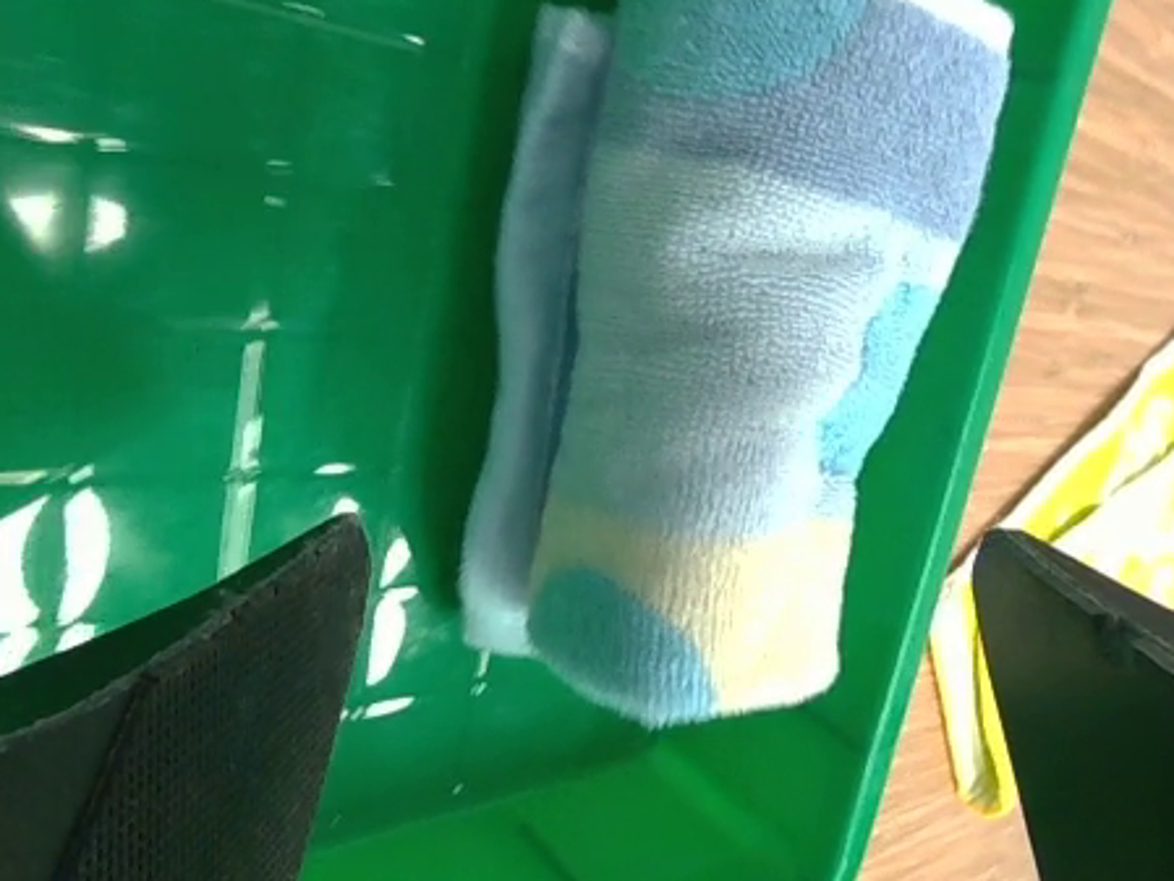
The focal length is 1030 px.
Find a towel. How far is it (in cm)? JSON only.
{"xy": [801, 100], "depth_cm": 15.8}
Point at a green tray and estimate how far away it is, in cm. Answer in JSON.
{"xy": [197, 19], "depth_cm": 15.3}
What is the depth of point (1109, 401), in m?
0.391
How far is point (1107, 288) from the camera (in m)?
0.362
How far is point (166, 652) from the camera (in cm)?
9.0
